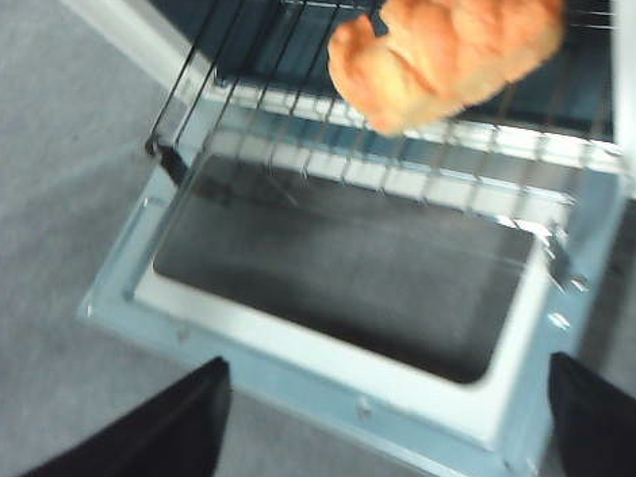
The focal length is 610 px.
the bread at (x=470, y=34) vertical displacement from TCP boresight, wrist camera: 6 centimetres up
the bread at (x=470, y=34) z-depth: 26 centimetres
the oven at (x=389, y=287) separation from fingertips: 24 centimetres
